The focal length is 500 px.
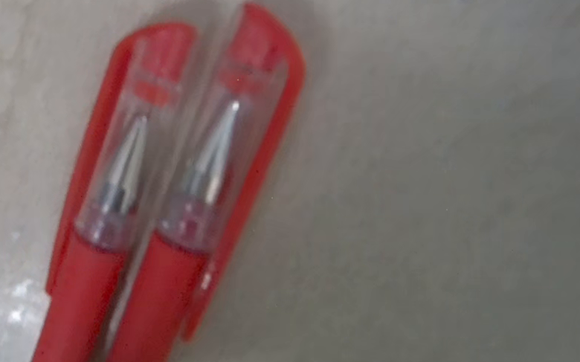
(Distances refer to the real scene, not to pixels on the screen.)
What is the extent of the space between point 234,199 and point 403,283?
0.099 feet

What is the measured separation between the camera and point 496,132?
89 millimetres

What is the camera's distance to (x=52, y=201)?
0.087 meters

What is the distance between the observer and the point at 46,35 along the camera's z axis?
0.269ft

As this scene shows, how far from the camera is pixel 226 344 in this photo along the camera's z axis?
9.3 cm

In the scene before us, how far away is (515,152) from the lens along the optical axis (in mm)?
90

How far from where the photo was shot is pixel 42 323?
8.4 cm

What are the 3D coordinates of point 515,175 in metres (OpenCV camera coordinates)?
(0.031, -0.001, 0.090)

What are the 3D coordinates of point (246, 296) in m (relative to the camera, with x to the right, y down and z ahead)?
(-0.008, 0.019, 0.091)

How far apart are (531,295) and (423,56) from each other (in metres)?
0.038

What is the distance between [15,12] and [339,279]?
0.072m

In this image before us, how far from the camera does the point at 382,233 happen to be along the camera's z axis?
9.1cm

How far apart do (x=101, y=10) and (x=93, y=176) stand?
0.027 m

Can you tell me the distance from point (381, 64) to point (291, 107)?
0.047ft

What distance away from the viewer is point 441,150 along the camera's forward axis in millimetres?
89

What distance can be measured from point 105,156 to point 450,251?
0.056 m

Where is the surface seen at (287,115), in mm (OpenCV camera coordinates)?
(-1, -10, 84)

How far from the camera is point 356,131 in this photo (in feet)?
0.288
